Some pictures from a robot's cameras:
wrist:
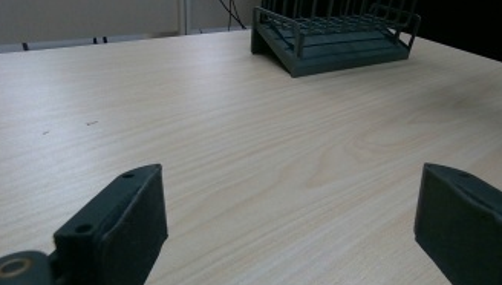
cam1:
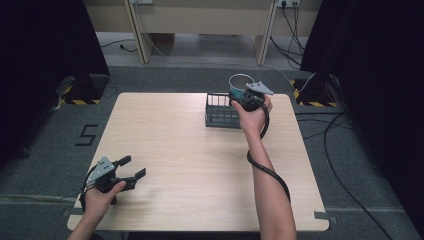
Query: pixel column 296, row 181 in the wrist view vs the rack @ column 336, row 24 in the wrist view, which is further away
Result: the rack @ column 336, row 24 in the wrist view
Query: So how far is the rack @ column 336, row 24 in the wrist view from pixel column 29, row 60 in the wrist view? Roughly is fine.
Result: 41 centimetres
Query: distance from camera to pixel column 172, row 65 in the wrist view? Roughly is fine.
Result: 41 centimetres
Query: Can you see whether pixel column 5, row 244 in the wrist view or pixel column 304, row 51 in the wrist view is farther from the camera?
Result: pixel column 304, row 51 in the wrist view
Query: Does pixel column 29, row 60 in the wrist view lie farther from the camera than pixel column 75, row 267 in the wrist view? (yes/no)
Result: yes
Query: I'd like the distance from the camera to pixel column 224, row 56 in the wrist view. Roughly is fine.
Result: 46 centimetres
